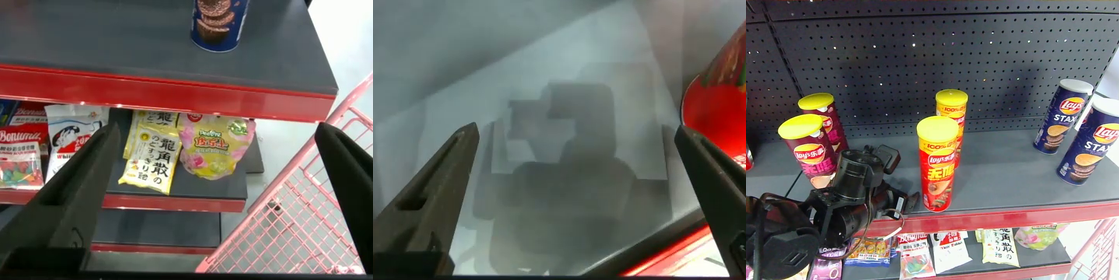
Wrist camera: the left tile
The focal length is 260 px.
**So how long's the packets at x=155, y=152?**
About 0.171 m

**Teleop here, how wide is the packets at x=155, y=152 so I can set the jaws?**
About 0.120 m

